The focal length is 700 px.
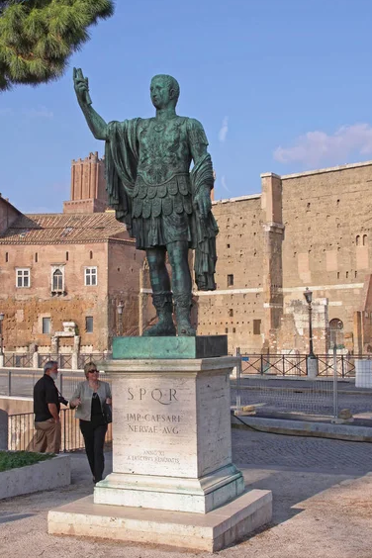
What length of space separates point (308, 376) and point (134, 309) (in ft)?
70.3

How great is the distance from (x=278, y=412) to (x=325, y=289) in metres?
28.1

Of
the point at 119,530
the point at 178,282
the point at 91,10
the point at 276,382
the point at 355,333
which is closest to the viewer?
the point at 119,530

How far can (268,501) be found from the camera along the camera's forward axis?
5.28 m

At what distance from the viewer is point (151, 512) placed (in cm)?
479

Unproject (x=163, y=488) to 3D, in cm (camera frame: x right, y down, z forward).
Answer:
(-16, 146, 489)

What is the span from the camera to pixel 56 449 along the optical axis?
8.38 m

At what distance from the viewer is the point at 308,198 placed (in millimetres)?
43065

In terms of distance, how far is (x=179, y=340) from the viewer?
505cm

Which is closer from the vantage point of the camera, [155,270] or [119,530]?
[119,530]

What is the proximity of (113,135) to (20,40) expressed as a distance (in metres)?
4.99

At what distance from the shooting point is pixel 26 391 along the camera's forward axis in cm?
1996

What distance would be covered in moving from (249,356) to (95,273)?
55.6ft

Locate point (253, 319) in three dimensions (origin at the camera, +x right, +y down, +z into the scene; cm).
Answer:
(425, 251, 4387)

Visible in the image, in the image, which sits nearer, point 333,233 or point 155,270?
point 155,270

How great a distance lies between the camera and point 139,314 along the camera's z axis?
1724 inches

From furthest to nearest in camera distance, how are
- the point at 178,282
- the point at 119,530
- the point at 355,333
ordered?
the point at 355,333
the point at 178,282
the point at 119,530

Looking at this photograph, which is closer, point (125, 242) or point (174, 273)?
point (174, 273)

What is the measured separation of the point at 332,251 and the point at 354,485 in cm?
3585

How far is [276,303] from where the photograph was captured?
42.5 metres

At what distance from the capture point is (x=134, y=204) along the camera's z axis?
5637mm

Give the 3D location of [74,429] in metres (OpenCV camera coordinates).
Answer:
(-1.85, 2.51, 11.63)

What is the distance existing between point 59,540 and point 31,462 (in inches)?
84.3
